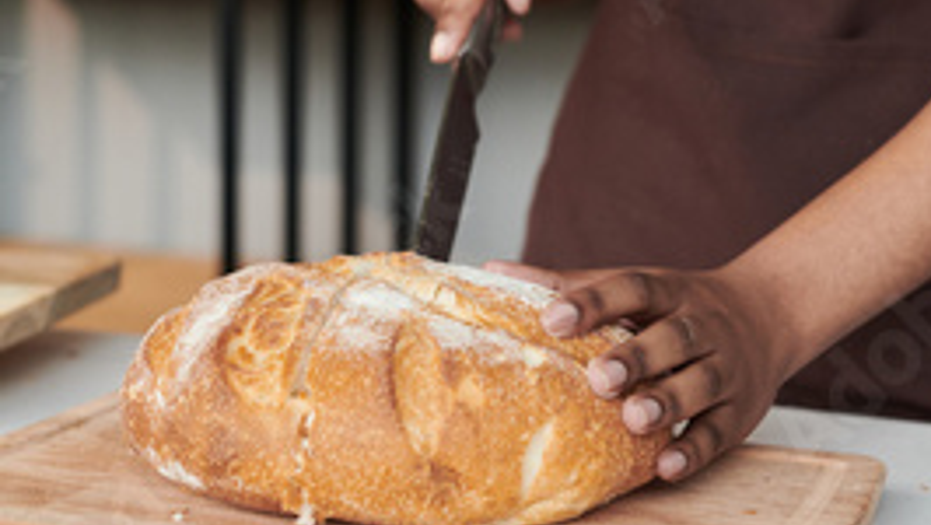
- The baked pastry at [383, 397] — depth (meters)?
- 1.320 m
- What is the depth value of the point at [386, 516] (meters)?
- 1.308 m
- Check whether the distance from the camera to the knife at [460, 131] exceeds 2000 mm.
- no
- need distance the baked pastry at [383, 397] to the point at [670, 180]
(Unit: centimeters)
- 50.4 cm
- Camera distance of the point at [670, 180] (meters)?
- 1.796 m
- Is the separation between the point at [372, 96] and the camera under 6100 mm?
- yes
